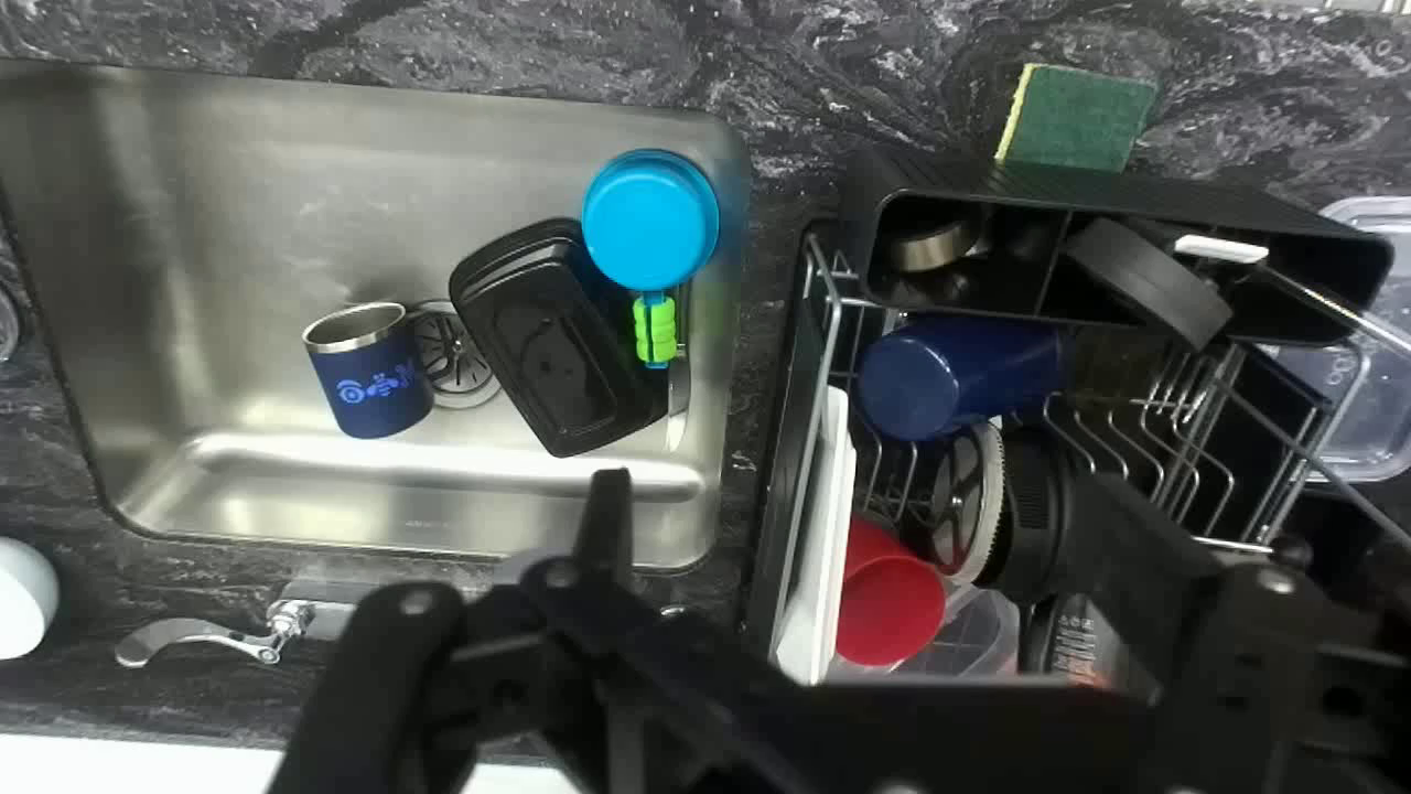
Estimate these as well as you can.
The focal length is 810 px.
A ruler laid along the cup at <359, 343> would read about 5 inches.
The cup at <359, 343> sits 27 inches from the camera.
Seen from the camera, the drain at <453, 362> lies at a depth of 30 inches.
